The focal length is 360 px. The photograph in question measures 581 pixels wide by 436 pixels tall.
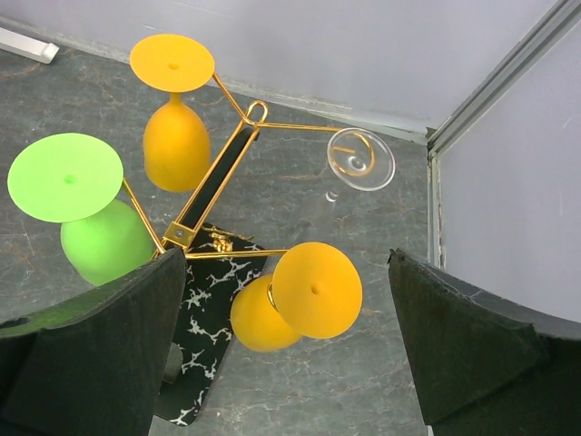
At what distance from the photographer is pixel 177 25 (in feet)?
1.941

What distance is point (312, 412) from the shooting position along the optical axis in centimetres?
49.3

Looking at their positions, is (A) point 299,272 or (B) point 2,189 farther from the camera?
(B) point 2,189

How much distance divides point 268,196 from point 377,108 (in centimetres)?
30.1

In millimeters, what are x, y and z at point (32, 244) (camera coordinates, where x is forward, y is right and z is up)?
(509, -375, -37)

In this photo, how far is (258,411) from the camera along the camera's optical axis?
1.578ft

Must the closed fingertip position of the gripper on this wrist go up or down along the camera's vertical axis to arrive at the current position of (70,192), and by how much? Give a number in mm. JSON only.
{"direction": "up", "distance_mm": 36}

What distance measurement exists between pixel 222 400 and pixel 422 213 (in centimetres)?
46.8

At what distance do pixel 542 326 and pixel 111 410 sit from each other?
0.100m

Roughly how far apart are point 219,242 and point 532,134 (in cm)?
49.5

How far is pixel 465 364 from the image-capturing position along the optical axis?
0.085m

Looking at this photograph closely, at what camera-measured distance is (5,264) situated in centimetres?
49.1

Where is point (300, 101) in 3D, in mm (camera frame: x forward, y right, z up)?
(709, 21, 236)

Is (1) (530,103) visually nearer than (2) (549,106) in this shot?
No

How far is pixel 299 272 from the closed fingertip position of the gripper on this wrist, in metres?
0.130

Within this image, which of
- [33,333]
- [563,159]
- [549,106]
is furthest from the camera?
[549,106]

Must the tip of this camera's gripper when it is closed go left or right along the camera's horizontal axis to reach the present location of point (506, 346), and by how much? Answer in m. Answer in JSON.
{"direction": "right", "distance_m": 0.044}

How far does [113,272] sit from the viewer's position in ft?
1.129

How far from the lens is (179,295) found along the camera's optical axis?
14.0 centimetres

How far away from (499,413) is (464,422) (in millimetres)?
17

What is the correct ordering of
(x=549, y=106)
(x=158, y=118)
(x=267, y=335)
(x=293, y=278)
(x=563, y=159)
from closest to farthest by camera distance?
1. (x=293, y=278)
2. (x=267, y=335)
3. (x=158, y=118)
4. (x=563, y=159)
5. (x=549, y=106)

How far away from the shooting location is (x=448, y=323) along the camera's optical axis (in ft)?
0.308

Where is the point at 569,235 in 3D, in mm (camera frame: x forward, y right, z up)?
(425, 339, -20)

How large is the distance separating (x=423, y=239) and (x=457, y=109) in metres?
0.270

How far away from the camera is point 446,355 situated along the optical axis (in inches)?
3.78

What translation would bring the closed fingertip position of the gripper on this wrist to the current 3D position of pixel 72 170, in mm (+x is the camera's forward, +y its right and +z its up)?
(114, -162, 53)
